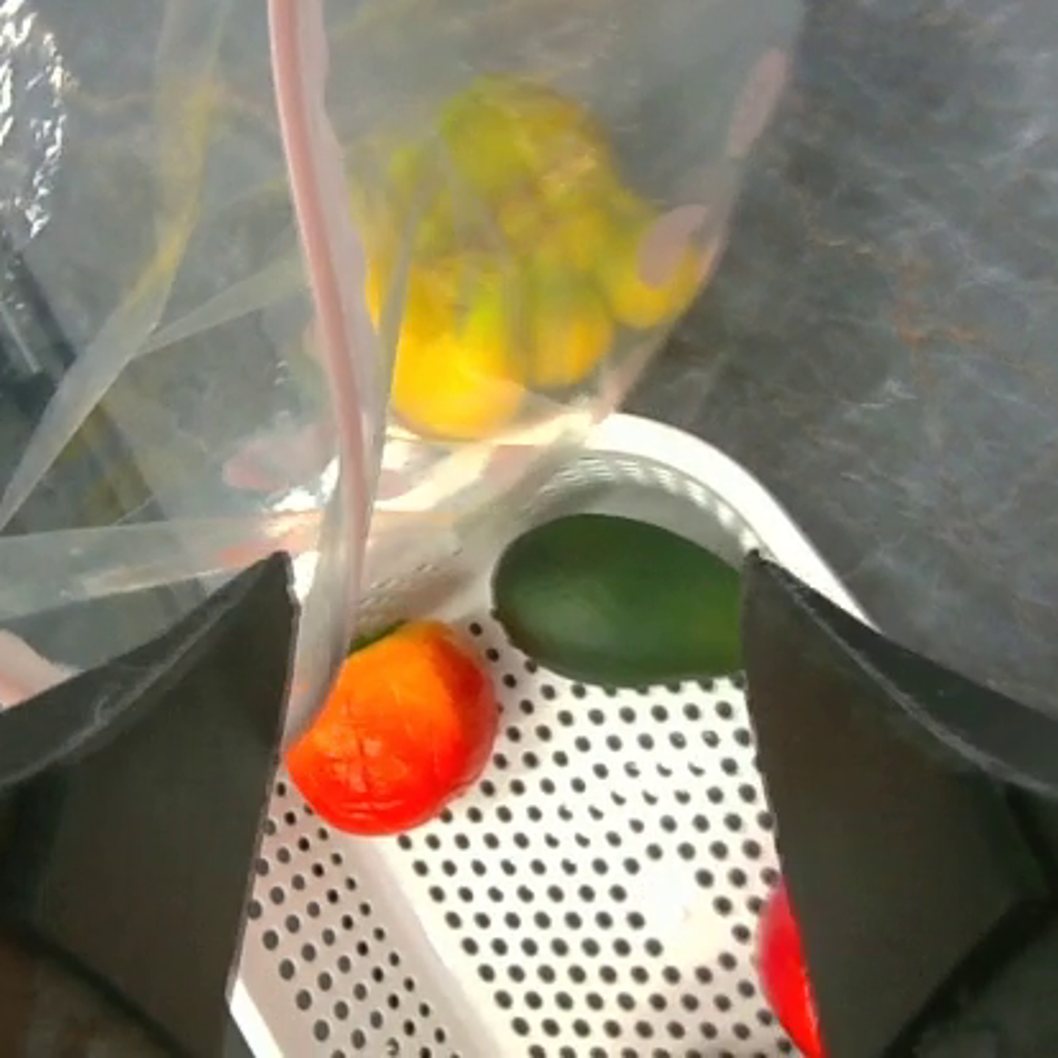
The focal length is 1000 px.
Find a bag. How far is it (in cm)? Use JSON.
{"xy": [111, 369], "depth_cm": 43.6}
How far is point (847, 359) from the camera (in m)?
0.370
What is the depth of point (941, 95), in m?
0.364
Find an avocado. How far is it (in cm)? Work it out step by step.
Pixel: (612, 599)
Edge pixels: (615, 517), (615, 686)
Span in pixels = 686 - 517 = 169 px
Physical span ≈ 5.7 cm
Depth = focal length × physical span / span in pixels = 1000 × 5.7 / 169 = 33.7 cm
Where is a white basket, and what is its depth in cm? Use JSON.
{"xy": [571, 916], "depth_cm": 38.9}
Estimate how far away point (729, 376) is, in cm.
38.0
